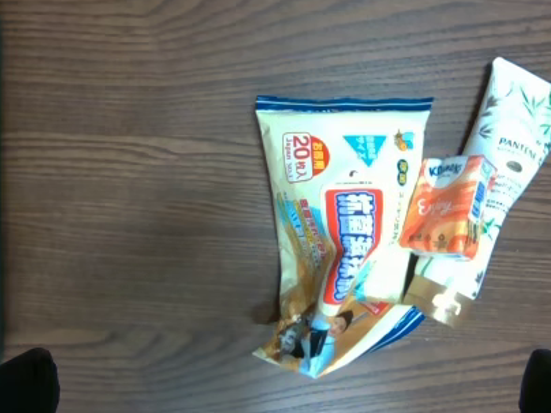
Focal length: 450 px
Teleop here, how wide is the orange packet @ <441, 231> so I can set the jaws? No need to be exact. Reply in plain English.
5 centimeters

